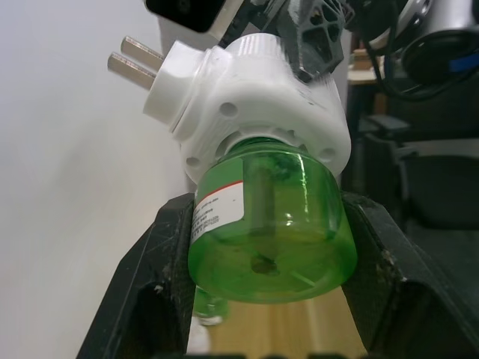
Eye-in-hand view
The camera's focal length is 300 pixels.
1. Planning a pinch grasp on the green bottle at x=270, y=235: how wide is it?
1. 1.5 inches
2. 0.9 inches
1.
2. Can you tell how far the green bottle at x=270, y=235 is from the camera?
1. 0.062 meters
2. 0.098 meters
1.
